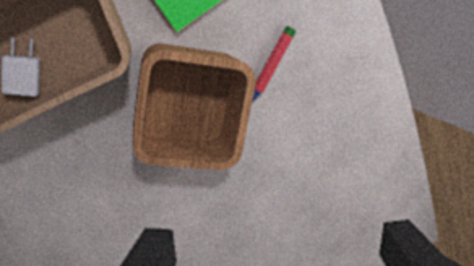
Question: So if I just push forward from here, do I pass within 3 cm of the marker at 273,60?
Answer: no

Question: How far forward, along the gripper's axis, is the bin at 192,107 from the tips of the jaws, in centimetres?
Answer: 22.7 cm ahead.

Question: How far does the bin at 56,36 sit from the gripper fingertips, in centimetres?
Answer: It's 27.4 cm.

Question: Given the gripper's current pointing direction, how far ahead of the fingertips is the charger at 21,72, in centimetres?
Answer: 16.5 cm forward.

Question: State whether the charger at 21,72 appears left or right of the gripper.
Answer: Going by the photo, left.

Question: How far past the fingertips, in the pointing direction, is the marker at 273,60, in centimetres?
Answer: 23.9 cm.

